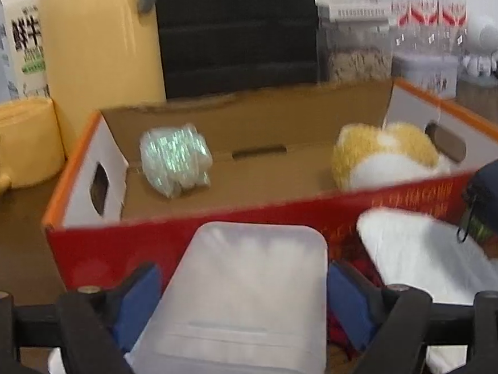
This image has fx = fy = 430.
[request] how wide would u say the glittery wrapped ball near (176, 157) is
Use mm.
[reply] 64 mm
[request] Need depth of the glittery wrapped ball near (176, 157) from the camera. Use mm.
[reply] I'd estimate 358 mm.
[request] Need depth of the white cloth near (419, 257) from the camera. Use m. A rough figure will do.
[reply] It's 0.21 m away.
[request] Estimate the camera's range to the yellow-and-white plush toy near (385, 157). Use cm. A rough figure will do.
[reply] Around 31 cm.
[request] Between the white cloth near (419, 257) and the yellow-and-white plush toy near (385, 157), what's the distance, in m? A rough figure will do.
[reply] roughly 0.12 m
